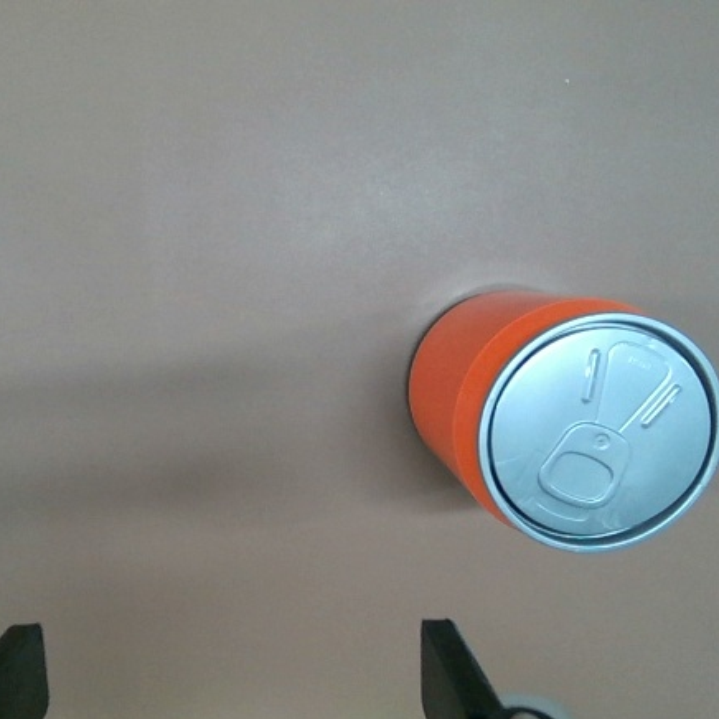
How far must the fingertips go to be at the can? 33.6 cm
